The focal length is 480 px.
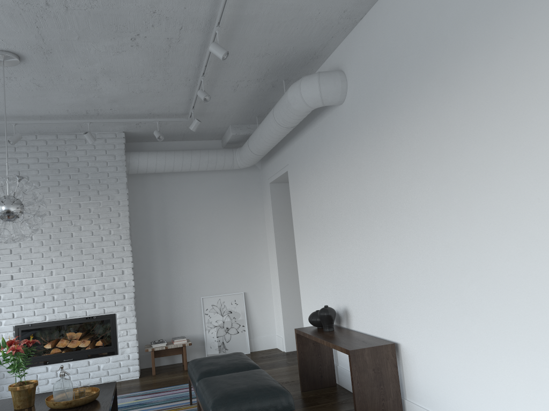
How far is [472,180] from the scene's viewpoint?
2735mm

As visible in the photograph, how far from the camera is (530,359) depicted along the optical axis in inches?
94.7

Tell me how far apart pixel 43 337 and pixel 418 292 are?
4.67 metres

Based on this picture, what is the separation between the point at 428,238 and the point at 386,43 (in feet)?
4.90

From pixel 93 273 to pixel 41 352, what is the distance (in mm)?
1099

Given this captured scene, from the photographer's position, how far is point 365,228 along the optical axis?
4.09 metres

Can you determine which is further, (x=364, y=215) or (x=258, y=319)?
(x=258, y=319)

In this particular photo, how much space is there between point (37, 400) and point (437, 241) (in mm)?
3342

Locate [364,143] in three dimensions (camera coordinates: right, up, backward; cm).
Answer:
(76, 52, -399)

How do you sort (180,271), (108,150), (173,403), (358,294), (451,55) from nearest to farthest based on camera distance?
(451,55), (358,294), (173,403), (108,150), (180,271)

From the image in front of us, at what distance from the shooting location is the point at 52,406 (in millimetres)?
3456

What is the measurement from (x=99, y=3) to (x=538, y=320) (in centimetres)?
333

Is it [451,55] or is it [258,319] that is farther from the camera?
[258,319]

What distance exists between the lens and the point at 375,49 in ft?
12.2

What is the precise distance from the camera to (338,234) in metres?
4.66

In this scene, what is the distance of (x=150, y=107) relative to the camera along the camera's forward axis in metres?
5.52

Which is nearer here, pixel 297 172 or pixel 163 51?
pixel 163 51

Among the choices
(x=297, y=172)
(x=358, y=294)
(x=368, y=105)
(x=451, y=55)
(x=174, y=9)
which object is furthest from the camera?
(x=297, y=172)

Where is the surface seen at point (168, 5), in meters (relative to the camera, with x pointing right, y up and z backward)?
(-0.76, 1.44, -3.40)

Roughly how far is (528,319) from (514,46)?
1.38 metres

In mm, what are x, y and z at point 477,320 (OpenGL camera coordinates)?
(1184, -671, -2774)

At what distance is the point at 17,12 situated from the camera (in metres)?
3.31

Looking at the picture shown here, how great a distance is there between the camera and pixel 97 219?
6.15 m
